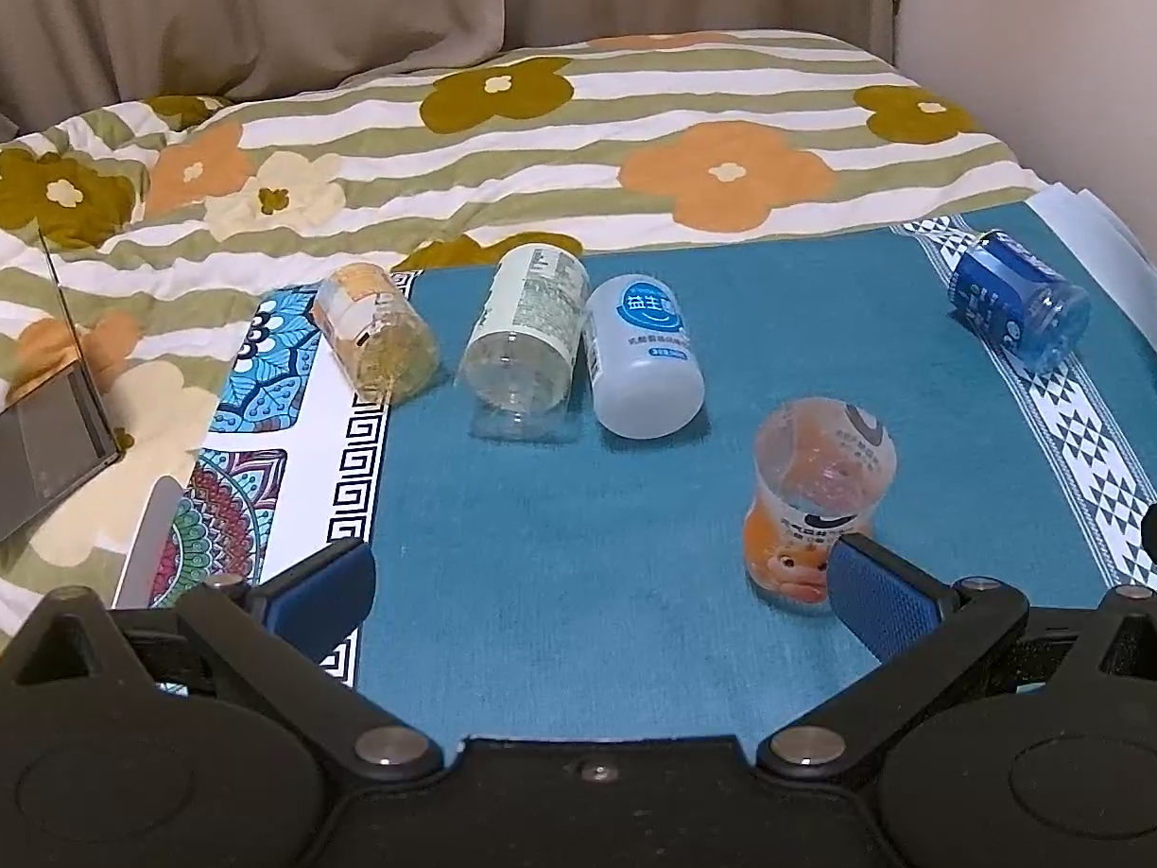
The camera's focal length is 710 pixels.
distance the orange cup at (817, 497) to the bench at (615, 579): 0.119 metres.
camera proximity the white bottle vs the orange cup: The orange cup.
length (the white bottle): 0.093 metres.
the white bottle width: 0.056 metres.
